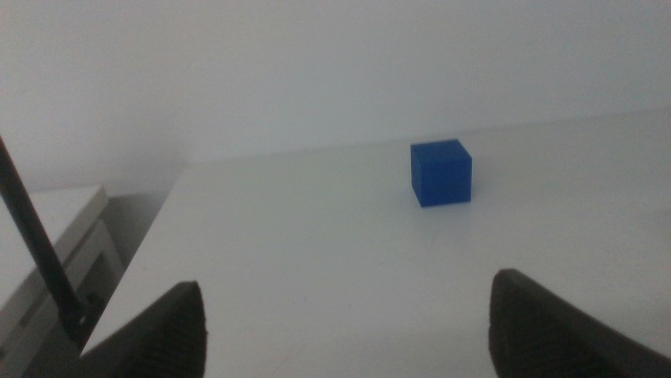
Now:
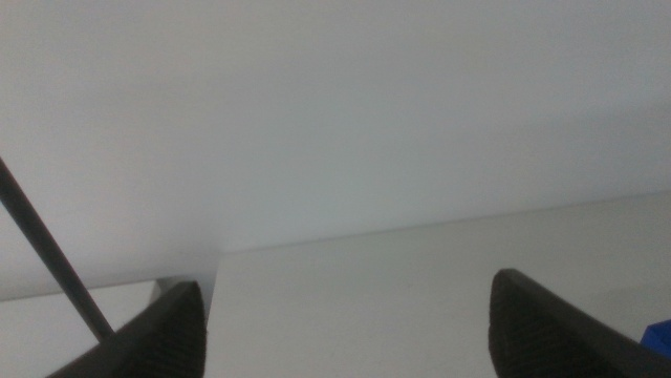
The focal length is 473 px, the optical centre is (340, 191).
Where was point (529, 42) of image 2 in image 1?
out of view
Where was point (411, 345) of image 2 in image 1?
[397, 229]
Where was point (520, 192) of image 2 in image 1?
[533, 94]
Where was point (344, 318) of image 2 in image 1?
[315, 209]
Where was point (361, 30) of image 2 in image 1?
out of view
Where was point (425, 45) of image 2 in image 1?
out of view
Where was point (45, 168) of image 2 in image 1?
out of view
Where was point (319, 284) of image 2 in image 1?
[288, 184]
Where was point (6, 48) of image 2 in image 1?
out of view
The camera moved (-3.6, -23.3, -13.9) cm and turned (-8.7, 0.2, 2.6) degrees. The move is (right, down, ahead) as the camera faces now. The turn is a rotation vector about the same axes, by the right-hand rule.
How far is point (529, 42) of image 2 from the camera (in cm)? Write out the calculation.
Same point in image 1: out of view, so can't triangulate
Estimated depth ≈ 59.3 cm
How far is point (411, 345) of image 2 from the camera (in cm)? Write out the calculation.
Same point in image 1: (397, 229)
Lens distortion: small
Corrected for the turn = (397, 229) rotated by (8.7, -0.2, -2.6) degrees = (395, 154)
Disparity in y = 154 - 345 = -191 px
Pixels from centre = 154 - 191 = -37 px
Depth = (focal length · move down - pixels from centre · move ahead) / disparity = (473 · (-23.3) - (-37) · (-13.9)) / (-191) = (-11020.9 - 514.3) / (-191) = -11535.2 / (-191) = 60.4 cm
